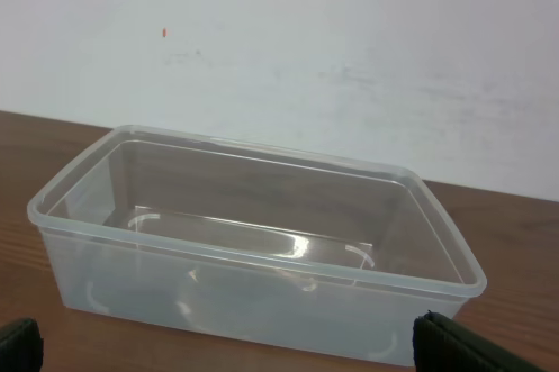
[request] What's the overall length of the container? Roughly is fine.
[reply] Somewhere around 307 mm.
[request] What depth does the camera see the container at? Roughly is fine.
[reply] 404 mm, roughly.
